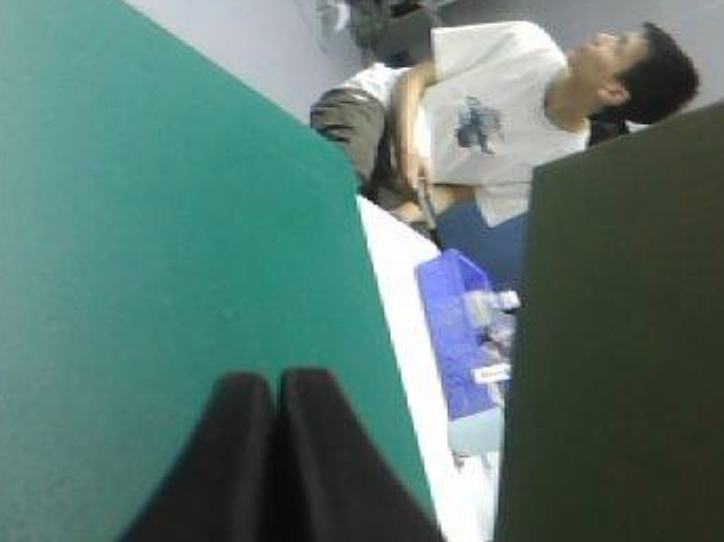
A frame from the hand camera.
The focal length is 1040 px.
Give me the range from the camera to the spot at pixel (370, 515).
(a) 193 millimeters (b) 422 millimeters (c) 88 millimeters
c
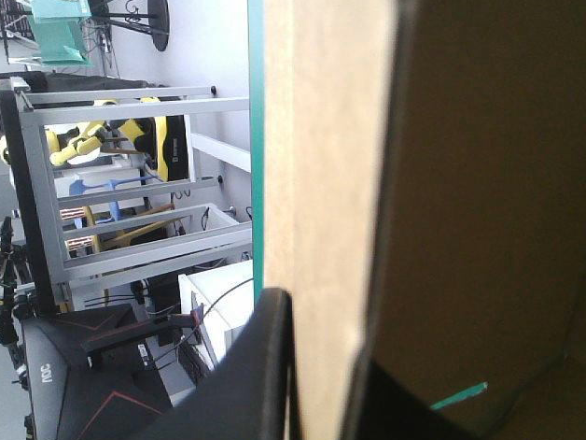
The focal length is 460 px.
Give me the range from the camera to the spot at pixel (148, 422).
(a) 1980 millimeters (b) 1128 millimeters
b
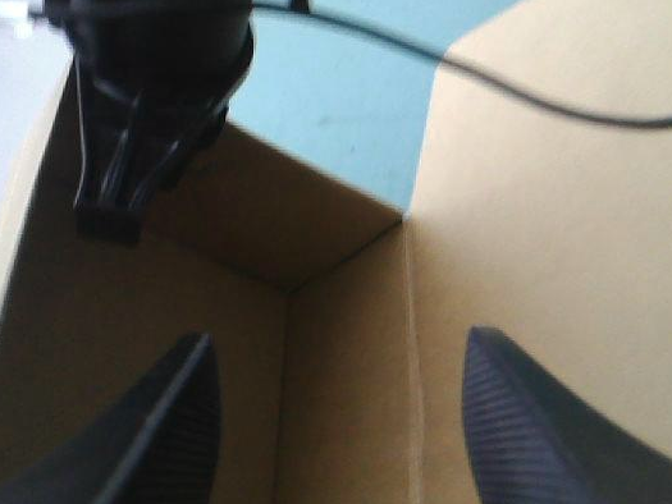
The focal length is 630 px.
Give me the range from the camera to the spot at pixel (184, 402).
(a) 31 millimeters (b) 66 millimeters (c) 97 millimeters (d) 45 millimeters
c
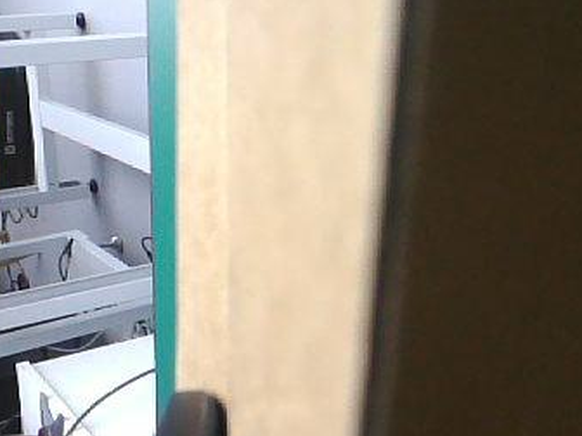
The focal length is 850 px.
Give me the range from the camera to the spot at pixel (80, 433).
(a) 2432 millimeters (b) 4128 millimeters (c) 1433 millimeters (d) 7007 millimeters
c
